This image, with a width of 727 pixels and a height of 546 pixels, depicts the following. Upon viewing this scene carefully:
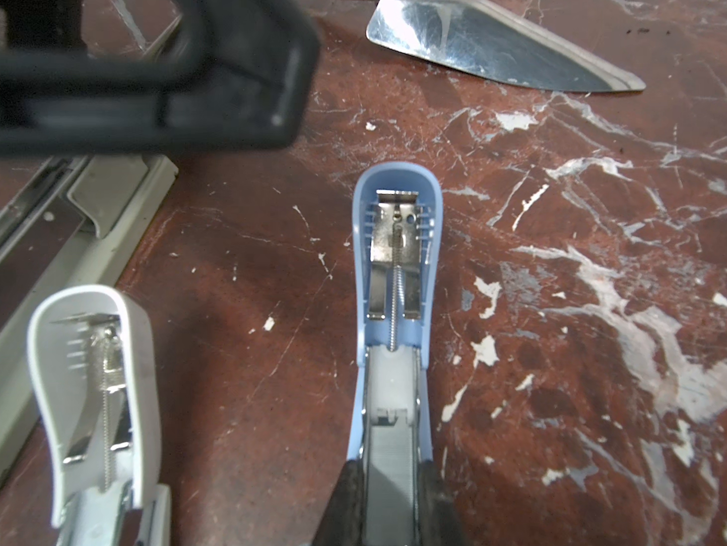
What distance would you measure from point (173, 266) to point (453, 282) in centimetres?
12.0

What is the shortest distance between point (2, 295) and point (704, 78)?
0.344 meters

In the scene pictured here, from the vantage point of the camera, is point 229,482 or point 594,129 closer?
point 229,482

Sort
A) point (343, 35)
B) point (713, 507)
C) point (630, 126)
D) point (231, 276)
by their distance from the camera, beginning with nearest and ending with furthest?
1. point (713, 507)
2. point (231, 276)
3. point (630, 126)
4. point (343, 35)

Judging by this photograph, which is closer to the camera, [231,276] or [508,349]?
[508,349]

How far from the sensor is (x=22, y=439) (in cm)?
12.0

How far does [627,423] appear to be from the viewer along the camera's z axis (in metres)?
0.104

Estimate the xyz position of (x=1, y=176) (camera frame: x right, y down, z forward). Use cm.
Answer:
(-18.9, -4.7, 19.1)

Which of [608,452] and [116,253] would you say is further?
[116,253]

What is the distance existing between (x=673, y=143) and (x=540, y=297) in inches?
4.58

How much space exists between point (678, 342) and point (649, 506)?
0.182 ft

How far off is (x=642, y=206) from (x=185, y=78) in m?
0.180

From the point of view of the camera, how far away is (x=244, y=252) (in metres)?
0.152

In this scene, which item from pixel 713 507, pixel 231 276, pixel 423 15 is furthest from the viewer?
pixel 423 15

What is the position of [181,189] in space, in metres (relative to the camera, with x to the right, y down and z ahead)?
(-0.090, -0.039, 0.175)

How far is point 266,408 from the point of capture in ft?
0.388

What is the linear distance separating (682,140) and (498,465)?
0.179 m

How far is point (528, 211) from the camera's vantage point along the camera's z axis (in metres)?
0.149

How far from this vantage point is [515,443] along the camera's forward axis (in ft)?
0.343

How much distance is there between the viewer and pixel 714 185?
0.480ft

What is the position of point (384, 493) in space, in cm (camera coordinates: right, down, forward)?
(0.5, 4.9, 7.8)

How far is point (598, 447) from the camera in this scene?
0.332 feet

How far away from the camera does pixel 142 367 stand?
0.104 metres
